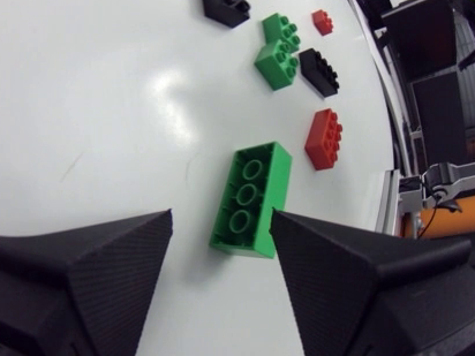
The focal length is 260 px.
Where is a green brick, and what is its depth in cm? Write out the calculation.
Pixel: (256, 189)
Opposite edges: (224, 192), (284, 204)
Size in the image = sqrt((284 - 224)^2 + (204 - 192)^2) = 61 px
Real size: about 3.6 cm
Distance from the camera = focal length * real size / size in the image = 260 * 3.6 / 61 = 15.3 cm
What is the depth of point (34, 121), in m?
0.087
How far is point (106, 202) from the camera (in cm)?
10.4
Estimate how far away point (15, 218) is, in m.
0.074
